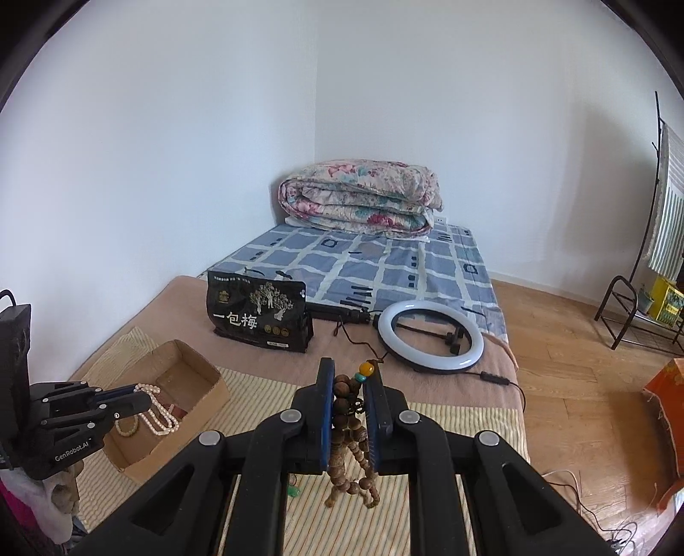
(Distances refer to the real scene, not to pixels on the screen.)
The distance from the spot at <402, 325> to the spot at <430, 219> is 65.9 centimeters.
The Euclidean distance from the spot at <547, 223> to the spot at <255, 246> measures 168.2 centimeters.
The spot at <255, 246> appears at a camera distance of 105.4 centimeters.
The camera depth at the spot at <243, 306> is 52.6 centimeters.
